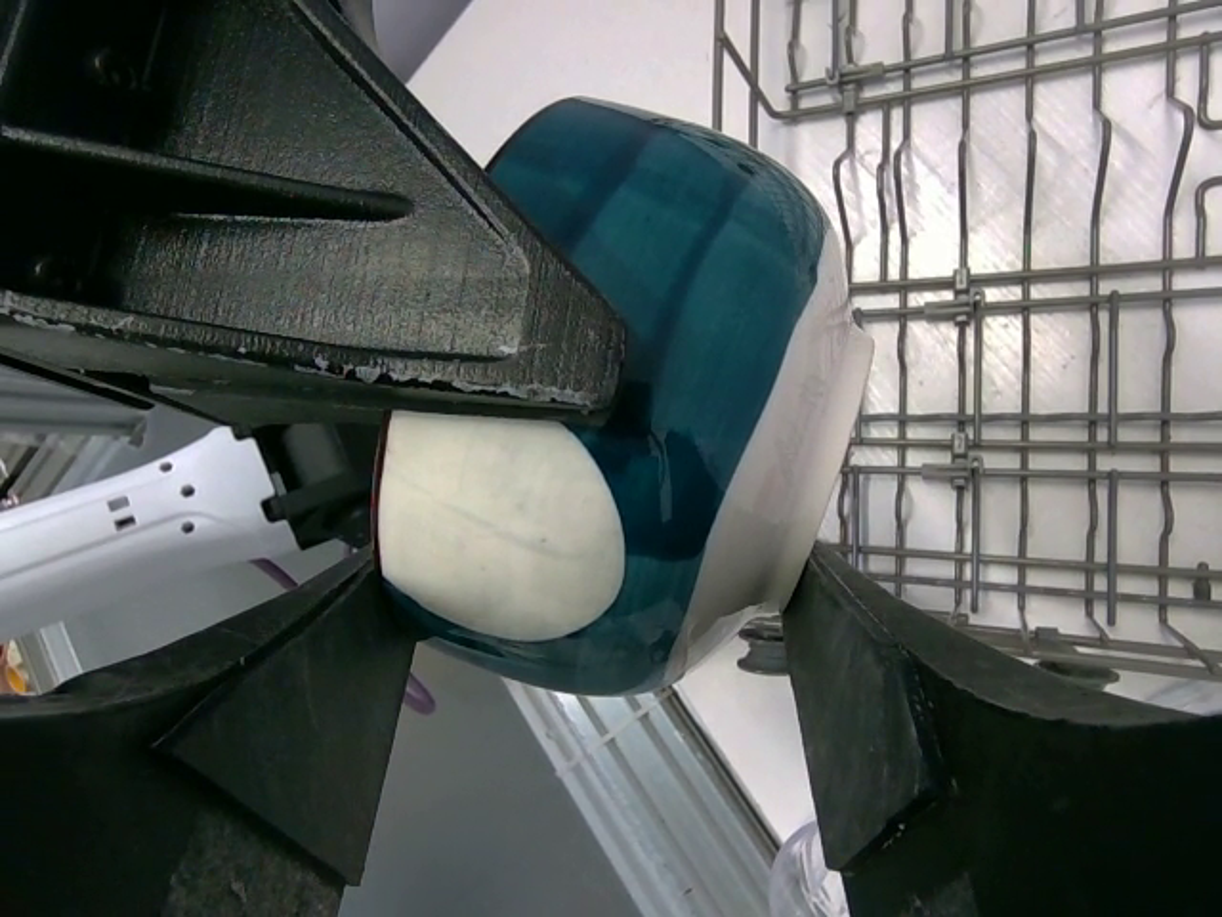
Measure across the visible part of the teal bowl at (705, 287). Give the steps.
Real size ≈ 9.1 cm
Edges: (524, 680), (733, 140)
Size in pixels = √((733 - 524)² + (680 - 140)²) = 579 px
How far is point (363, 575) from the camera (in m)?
0.116
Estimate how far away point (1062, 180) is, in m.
0.365
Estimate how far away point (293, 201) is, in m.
0.096
